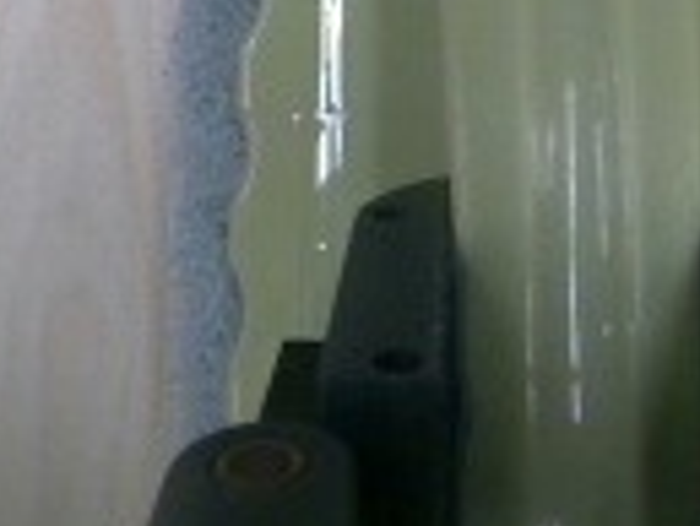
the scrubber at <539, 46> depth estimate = 9.1cm
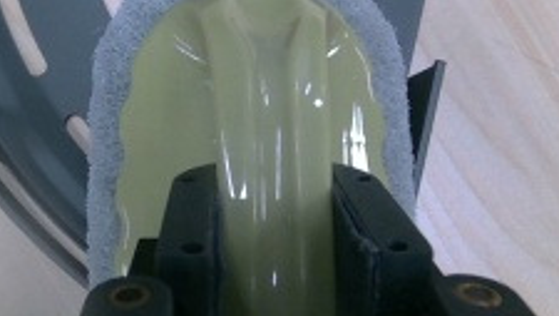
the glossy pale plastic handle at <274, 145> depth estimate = 9.2cm
